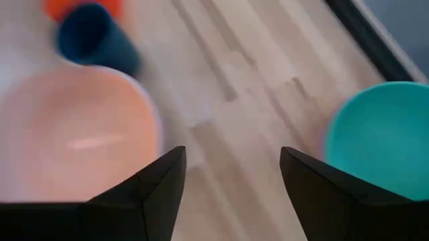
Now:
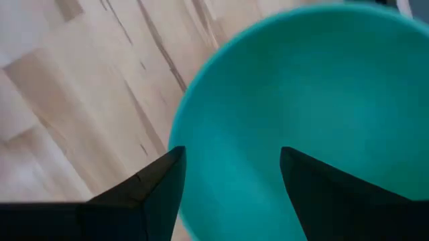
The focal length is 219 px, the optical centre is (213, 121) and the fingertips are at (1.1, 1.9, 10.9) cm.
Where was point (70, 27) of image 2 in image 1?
[230, 105]
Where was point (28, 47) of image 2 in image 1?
[204, 115]
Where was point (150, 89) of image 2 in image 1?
[277, 139]
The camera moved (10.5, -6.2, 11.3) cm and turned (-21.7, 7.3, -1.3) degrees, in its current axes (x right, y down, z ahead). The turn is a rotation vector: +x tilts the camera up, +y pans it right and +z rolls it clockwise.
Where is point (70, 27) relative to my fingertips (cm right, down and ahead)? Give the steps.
In image 1: (230, 105)
Lens distortion: small
Without the rotation = (230, 105) rotated by (21.7, -7.3, 1.3) degrees = (203, 15)
Disparity in x = 203 − 70 = 133 px
Pixels from centre = 203 − 213 = -10 px
Depth = (focal length × move right − pixels from centre × move ahead) / disparity = (219 × 10.5 − (-10) × 11.3) / 133 = (2299.5 − (-113)) / 133 = 2412.5 / 133 = 18.1 cm
Right of the camera ≈ -12.0 cm
Down from the camera ≈ -7.9 cm
Offset = (right, down, depth) − fingertips = (-12.0, -7.9, 18.1) − (1.1, 1.9, 10.9) = (-13.1, -9.8, 7.2) cm
Between the fingers? no
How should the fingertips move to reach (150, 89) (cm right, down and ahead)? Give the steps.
In image 1: (277, 139)
Lens distortion: small
Without the rotation = (277, 139) rotated by (21.7, -7.3, 1.3) degrees = (250, 56)
Disparity in x = 250 − 150 = 100 px
Pixels from centre = 250 − 213 = 37 px
Depth = (focal length × move right − pixels from centre × move ahead) / disparity = (219 × 10.5 − 37 × 11.3) / 100 = (2299.5 − 418.1) / 100 = 1881.4 / 100 = 18.8 cm
Right of the camera = (x − centre x) × depth / focal length = (150 − 213) × 18.8 / 219 = -5.4 cm
Down from the camera = (y − centre y) × depth / focal length = (89 − 121) × 18.8 / 219 = -2.7 cm
Offset = (right, down, depth) − fingertips = (-5.4, -2.7, 18.8) − (1.1, 1.9, 10.9) = (-6.5, -4.6, 7.9) cm
Between the fingers? no
